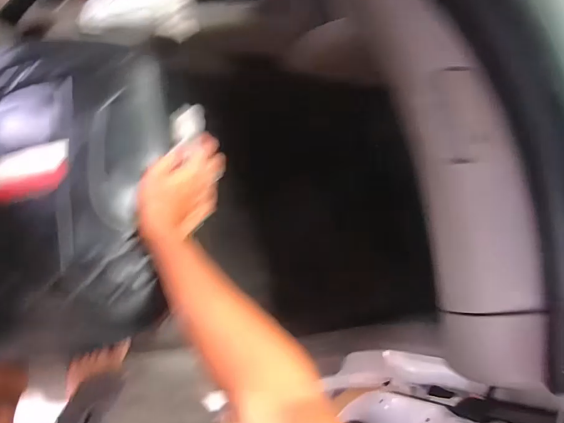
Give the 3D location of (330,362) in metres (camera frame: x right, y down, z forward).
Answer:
(0.112, 0.307, 0.761)

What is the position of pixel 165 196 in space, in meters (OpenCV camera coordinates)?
(-0.144, -0.021, 0.468)

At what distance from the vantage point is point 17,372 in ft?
1.435

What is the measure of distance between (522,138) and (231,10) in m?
0.481

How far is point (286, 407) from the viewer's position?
0.857ft

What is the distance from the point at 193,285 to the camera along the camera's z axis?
369 mm

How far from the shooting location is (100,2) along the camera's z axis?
54.9 centimetres

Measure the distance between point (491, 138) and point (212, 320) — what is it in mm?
327

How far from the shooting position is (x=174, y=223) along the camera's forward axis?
18.42 inches

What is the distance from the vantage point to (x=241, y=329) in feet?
1.055

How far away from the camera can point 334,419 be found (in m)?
0.263

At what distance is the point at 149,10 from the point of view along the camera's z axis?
55.2 centimetres

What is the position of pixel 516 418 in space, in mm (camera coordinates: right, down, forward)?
(347, 252, 406)

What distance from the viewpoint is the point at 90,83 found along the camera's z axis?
478 millimetres
